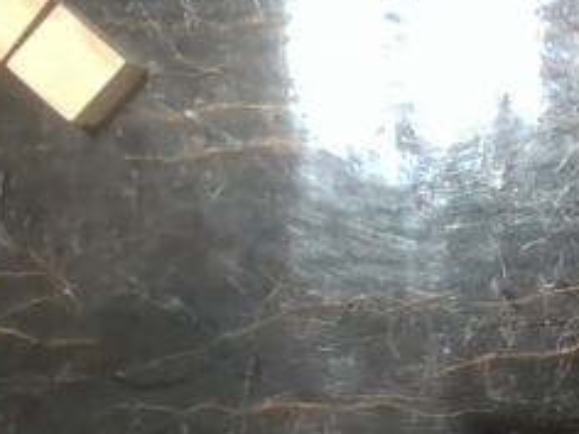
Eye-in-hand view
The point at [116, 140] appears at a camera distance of 439 mm.
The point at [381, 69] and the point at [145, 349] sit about 140 mm from each other.
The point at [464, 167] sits 419 mm from the camera.
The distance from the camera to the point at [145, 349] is 438 mm.
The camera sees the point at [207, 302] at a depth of 434 mm.
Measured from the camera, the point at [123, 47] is 438 mm away.
